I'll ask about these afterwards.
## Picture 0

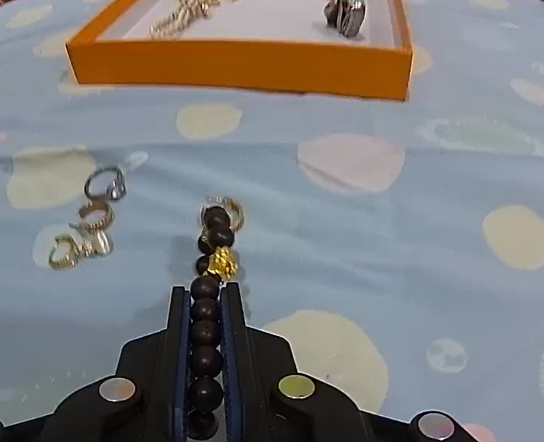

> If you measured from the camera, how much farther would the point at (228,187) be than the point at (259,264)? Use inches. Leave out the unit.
1.1
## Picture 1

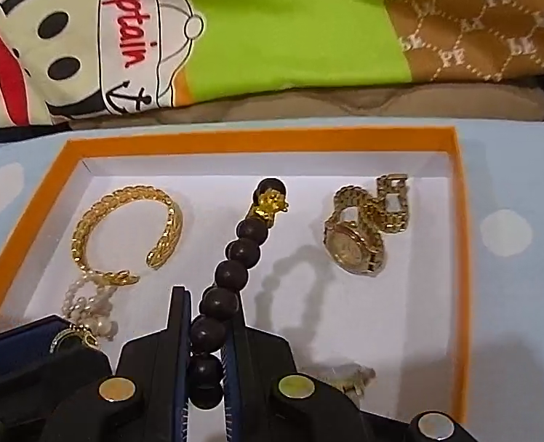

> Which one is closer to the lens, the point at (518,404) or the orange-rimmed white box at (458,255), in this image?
point at (518,404)
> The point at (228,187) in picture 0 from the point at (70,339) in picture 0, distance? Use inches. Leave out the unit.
3.6
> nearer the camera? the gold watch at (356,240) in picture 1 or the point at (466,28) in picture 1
gold watch at (356,240) in picture 1
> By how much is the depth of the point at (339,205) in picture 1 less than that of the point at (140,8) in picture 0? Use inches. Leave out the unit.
5.4
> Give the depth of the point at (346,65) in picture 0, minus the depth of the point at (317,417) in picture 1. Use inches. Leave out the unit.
5.9
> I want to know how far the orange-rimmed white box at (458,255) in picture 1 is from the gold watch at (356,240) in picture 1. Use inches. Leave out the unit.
1.6
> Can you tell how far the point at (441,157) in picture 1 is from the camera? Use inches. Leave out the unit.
7.4
